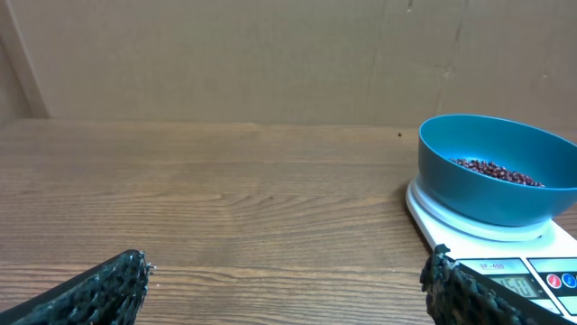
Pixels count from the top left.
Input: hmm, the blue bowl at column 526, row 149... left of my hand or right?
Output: Easy: right.
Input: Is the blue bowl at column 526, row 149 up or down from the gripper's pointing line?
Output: It's down in the gripper's frame.
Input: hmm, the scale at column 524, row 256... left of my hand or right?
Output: Easy: right.
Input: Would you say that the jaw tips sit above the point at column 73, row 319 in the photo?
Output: Yes.
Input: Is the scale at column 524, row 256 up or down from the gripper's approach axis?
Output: Shift down.
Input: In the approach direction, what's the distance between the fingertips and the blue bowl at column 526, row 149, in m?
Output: Roughly 0.27 m.
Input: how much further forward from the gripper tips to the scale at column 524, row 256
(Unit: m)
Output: The scale at column 524, row 256: 0.15 m.
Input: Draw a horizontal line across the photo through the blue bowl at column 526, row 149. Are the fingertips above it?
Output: No.
